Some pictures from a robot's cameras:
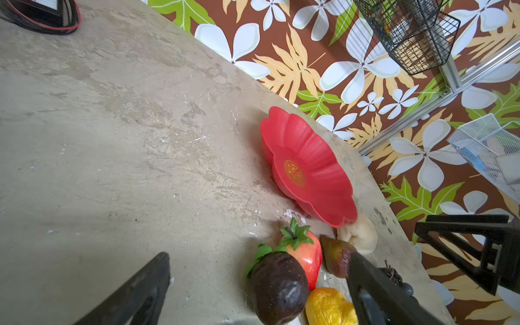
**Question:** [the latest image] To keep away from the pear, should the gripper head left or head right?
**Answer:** Left.

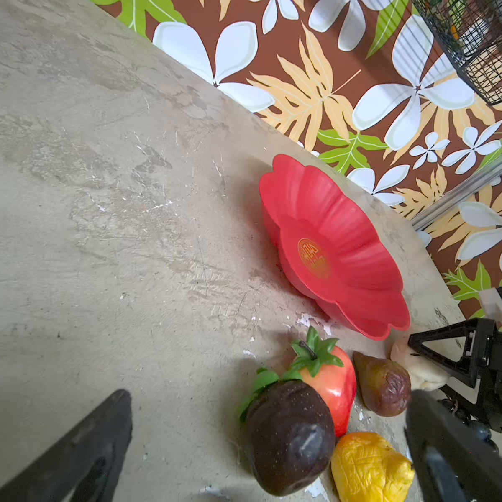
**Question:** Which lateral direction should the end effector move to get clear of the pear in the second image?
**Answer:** Left.

